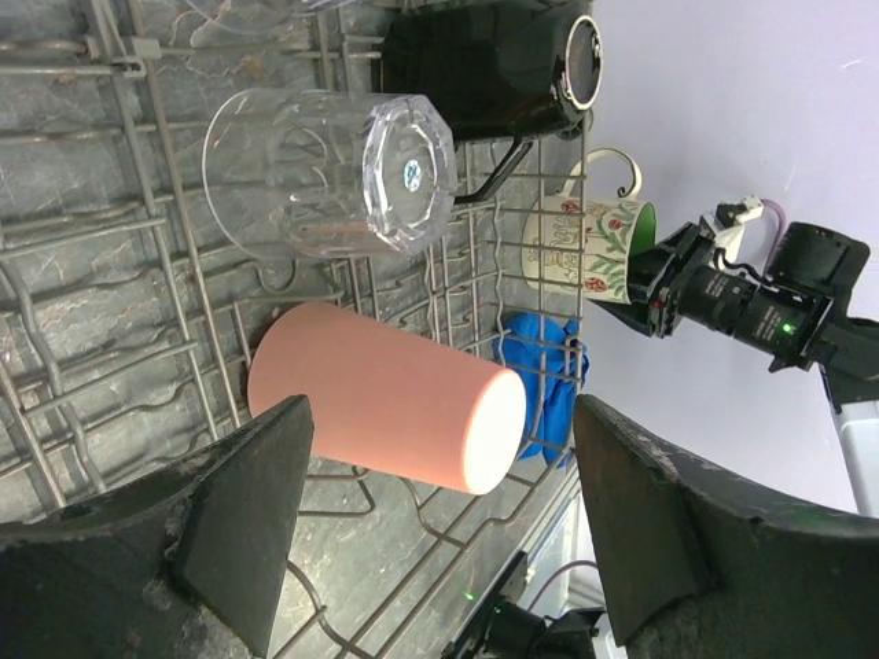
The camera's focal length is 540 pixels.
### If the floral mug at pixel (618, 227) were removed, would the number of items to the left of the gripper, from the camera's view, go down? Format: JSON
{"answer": "no"}

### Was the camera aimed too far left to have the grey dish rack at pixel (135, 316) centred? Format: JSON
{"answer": "no"}

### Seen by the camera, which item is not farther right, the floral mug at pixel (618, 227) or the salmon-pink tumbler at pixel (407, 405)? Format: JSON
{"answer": "the salmon-pink tumbler"}

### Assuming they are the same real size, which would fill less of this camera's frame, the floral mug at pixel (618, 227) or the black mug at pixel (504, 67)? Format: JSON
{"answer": "the floral mug"}

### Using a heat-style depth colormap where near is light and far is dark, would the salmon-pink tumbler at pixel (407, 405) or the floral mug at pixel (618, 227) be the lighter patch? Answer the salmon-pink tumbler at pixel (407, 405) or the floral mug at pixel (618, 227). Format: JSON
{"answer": "the salmon-pink tumbler"}

